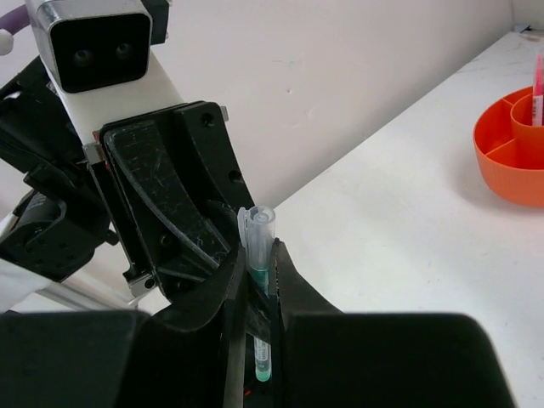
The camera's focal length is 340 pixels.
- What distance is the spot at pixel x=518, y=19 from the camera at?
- 67.4 centimetres
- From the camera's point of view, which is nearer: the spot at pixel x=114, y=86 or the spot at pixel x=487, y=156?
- the spot at pixel x=114, y=86
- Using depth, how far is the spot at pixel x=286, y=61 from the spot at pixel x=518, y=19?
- 49.6 centimetres
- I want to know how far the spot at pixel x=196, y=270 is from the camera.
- 17.0 centimetres
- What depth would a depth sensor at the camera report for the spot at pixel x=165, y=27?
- 16.2 centimetres
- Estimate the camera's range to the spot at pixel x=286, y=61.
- 59.5 centimetres
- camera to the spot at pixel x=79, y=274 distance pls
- 68.3 centimetres
